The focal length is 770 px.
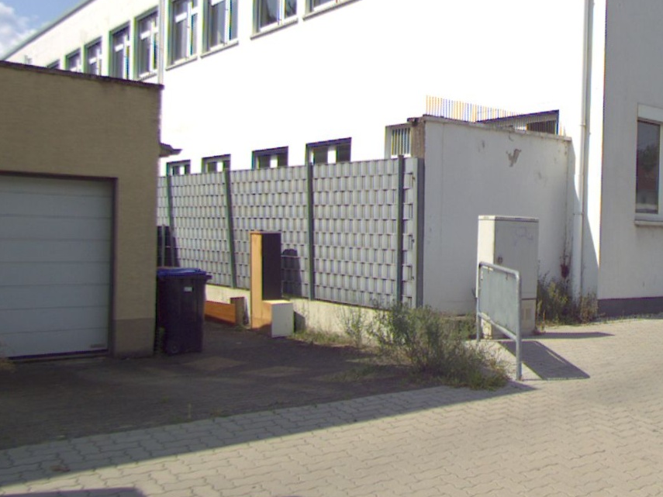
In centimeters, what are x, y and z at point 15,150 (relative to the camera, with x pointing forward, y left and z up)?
(942, 348, 107)

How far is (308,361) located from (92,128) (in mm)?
3739

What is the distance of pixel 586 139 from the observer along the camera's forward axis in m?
11.4

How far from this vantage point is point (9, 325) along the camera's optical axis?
976 cm

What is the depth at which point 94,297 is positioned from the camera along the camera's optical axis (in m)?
10.2

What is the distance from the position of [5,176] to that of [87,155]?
886 millimetres

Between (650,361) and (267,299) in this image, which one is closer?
(650,361)

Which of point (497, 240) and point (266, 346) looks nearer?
point (497, 240)

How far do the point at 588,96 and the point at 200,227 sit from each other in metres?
7.73

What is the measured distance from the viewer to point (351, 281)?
1056cm

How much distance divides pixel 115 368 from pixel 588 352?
529 cm

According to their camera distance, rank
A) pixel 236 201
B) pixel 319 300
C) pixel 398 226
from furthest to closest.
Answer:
pixel 236 201
pixel 319 300
pixel 398 226

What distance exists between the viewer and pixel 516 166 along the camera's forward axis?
1105cm

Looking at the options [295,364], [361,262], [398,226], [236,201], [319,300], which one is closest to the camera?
[295,364]

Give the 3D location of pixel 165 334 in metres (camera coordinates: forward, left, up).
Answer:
(10.49, 2.07, -1.06)

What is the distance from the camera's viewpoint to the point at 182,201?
15876 mm

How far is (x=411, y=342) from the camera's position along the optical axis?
289 inches

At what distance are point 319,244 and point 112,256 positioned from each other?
322 cm

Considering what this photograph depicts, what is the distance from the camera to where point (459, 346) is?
8.25 meters

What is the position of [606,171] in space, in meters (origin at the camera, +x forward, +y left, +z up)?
(11.17, -4.15, 1.12)

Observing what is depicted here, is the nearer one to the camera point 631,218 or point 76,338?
point 76,338

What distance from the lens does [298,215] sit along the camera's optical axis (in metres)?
12.6

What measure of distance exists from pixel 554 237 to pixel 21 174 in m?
7.21
